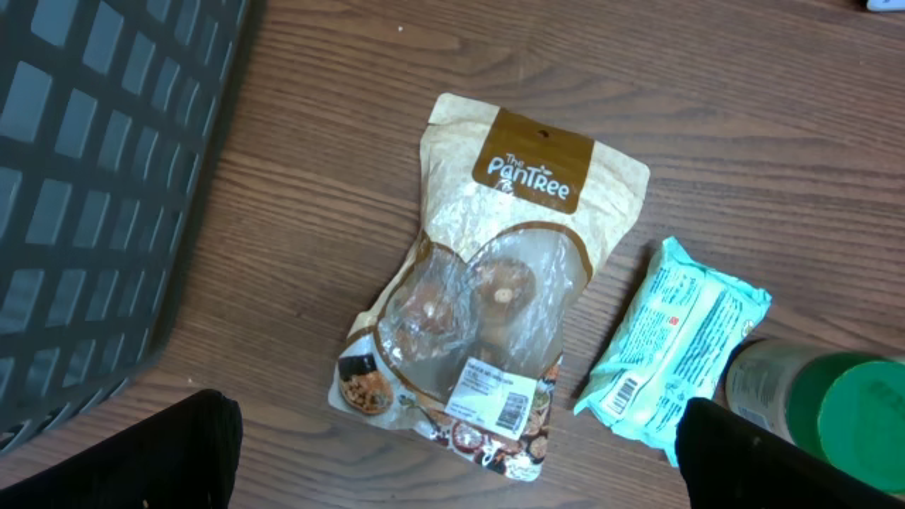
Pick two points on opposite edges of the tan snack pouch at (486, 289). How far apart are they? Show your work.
Actual size ≈ 21.7 cm
Opposite edges: (430, 438), (549, 127)
Size in pixels = sqrt((549 - 430)^2 + (438 - 127)^2) = 333 px
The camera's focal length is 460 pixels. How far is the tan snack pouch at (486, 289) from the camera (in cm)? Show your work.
Distance = focal length * actual size / size in pixels = 460 * 21.7 / 333 = 30.0 cm
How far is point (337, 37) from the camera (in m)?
0.33
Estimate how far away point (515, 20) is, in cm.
32.6
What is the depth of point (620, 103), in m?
0.32
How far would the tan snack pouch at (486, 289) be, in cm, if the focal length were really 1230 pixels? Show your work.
Distance = focal length * actual size / size in pixels = 1230 * 21.7 / 333 = 80.2 cm
